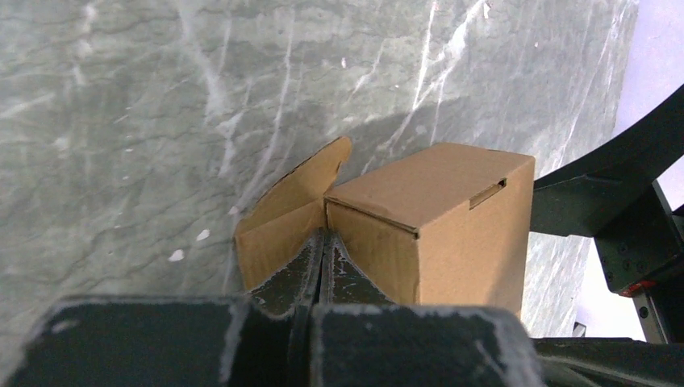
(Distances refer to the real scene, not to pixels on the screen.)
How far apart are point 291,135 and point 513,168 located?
9.8 centimetres

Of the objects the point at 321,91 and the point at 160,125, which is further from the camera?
the point at 321,91

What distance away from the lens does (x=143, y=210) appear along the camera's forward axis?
107 mm

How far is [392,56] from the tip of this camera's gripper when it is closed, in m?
0.09

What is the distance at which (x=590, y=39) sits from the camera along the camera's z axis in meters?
0.32

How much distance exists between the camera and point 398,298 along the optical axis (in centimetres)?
13.0

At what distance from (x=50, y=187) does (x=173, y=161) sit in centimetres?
3.2

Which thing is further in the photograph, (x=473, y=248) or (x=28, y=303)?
(x=473, y=248)

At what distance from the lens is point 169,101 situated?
4.14 inches

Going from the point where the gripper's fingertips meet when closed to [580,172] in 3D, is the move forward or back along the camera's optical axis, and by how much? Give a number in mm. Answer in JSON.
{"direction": "forward", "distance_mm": 34}

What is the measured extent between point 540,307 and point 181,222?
418 millimetres

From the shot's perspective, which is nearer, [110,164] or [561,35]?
[110,164]

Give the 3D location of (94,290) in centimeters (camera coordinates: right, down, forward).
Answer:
(-7.4, 2.8, 10.3)

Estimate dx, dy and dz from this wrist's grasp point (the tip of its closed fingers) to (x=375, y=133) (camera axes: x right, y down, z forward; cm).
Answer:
(2.2, -4.7, 1.5)

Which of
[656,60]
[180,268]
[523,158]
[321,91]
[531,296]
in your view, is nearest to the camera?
[180,268]

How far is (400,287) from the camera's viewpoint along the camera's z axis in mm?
127

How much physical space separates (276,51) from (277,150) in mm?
35

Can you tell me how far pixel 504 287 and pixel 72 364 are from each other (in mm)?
180

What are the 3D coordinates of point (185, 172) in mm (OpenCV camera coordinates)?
(-50, -8, 113)

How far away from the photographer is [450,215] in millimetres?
125

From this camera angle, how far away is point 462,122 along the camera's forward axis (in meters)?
0.21

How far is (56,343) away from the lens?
0.03 m

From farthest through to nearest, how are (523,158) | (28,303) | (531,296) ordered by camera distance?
1. (531,296)
2. (523,158)
3. (28,303)

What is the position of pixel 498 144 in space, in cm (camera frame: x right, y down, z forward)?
(11.1, -3.6, 24.6)

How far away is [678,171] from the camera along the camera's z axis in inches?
17.38

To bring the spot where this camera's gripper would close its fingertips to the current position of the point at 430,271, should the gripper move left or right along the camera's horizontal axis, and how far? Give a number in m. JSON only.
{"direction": "right", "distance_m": 0.038}

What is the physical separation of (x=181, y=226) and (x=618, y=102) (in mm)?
520
